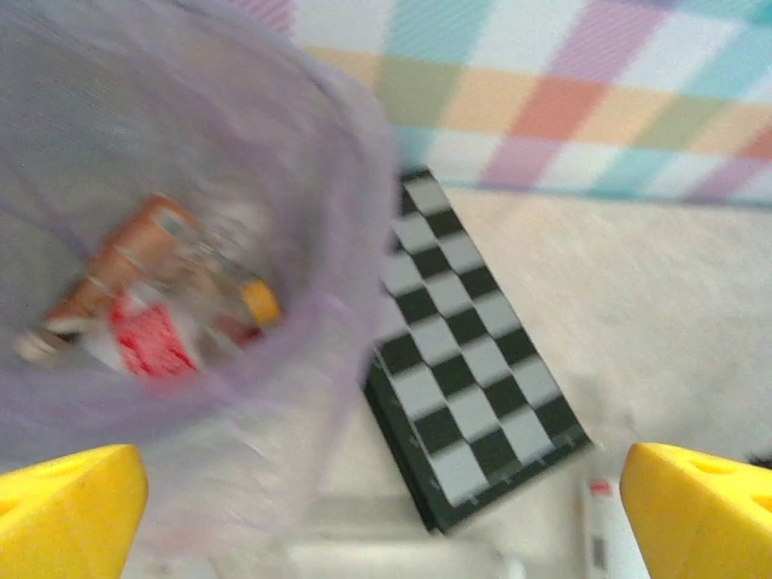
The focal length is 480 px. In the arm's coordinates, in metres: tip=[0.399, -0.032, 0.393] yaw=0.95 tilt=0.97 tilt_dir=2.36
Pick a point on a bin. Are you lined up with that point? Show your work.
Bin: pixel (352, 181)
Where the gripper would land, going straight down: (283, 531)
Error right in the image: about 0.005 m
Error up in the image: about 0.145 m
Image right, in the arm's axes = (cos(yaw), sin(yaw)) = (cos(0.95), sin(0.95)) = (0.582, 0.813)
Image up, in the arm's axes = (-sin(yaw), cos(yaw)) = (-0.813, 0.582)
Move = error right * image right + error up * image up = 0.005 * (0.582, 0.813) + 0.145 * (-0.813, 0.582) = (-0.115, 0.088) m
New position = tip + move = (0.399, -0.032) + (-0.115, 0.088) = (0.284, 0.056) m
Distance to move = sqrt((-0.115)^2 + 0.088^2) = 0.145 m
Lined up (within 0.02 m)? 0.145 >= 0.02, so no
